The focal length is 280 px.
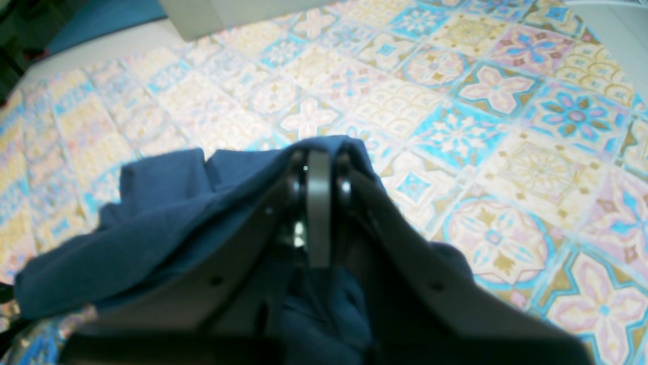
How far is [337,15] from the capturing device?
1.712ft

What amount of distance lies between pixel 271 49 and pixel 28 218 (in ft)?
1.56

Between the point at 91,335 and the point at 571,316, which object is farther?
the point at 571,316

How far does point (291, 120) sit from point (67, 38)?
84.9cm

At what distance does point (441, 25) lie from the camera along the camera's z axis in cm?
43.8

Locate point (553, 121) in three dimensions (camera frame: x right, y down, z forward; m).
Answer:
(0.256, -0.069, 0.307)

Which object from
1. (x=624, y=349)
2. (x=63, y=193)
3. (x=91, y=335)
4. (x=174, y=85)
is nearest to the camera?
(x=91, y=335)

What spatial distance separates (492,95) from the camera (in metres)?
0.34

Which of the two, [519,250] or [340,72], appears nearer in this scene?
[519,250]

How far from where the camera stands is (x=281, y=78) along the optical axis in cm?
45.9

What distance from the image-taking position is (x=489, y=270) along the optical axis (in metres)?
0.24

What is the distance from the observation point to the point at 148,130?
18.38 inches

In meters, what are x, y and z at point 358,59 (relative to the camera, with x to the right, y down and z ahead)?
(0.054, -0.198, 0.440)

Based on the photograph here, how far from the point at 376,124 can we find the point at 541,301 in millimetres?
246

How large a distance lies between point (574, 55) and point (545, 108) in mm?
105

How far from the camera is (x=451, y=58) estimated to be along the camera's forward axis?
1.295 feet

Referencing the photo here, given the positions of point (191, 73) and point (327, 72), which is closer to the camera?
point (327, 72)

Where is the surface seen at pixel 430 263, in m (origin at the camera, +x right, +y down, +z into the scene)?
(0.024, 0.019, 0.064)

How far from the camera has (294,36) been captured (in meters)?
0.52

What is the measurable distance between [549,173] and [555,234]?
6.7cm

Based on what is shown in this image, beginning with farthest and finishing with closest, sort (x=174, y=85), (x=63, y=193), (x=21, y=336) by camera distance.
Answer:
(x=174, y=85), (x=63, y=193), (x=21, y=336)

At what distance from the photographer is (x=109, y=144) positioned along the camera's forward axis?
46.9 centimetres

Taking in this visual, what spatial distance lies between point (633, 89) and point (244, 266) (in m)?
0.46
